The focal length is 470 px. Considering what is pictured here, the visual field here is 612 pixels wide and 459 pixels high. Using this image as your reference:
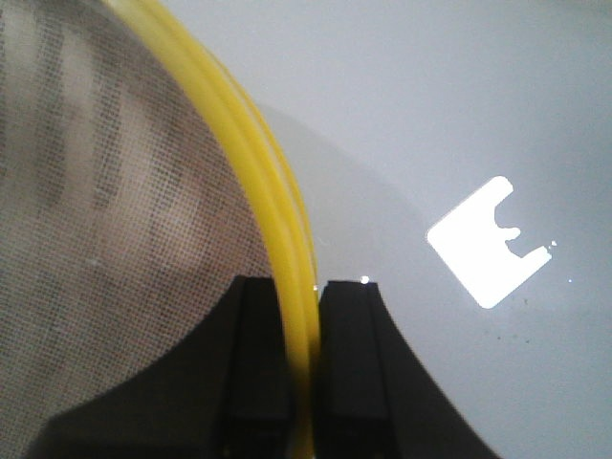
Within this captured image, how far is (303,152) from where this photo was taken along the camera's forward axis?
0.235 meters

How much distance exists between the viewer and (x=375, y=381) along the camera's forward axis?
7.9cm

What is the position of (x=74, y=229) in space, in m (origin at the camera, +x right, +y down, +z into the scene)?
(-0.077, 0.007, 0.156)

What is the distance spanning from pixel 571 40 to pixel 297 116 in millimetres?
145

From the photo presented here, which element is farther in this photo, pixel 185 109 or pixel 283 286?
pixel 185 109

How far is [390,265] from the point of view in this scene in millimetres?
237

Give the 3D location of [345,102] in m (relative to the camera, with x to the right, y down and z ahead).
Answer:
(0.019, -0.053, 0.235)

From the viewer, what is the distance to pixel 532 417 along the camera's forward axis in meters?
0.242

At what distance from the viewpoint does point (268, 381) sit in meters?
0.079

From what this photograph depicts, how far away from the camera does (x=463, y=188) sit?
0.784 feet

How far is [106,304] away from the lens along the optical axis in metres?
0.157

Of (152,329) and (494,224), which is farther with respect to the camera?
(494,224)

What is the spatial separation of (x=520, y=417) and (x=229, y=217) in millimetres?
195

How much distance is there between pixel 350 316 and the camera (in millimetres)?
98

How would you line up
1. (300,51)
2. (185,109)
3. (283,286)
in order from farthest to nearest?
1. (300,51)
2. (185,109)
3. (283,286)

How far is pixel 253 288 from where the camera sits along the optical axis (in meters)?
0.108

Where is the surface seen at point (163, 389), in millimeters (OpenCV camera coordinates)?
(-22, 27, 71)

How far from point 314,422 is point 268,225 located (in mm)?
36

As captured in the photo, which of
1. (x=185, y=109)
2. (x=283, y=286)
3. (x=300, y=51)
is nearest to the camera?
(x=283, y=286)

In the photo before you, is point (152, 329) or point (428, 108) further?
point (428, 108)

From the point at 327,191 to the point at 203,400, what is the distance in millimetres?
172

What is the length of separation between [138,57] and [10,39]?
4.4cm
